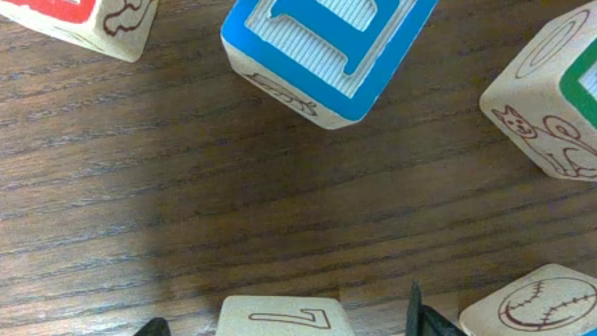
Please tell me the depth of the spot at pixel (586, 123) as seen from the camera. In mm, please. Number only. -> 82
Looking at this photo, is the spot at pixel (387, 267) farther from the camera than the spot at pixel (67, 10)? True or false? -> true
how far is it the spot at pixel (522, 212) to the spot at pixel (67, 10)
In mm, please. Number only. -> 112
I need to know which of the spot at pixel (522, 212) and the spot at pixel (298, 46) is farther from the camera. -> spot at pixel (522, 212)
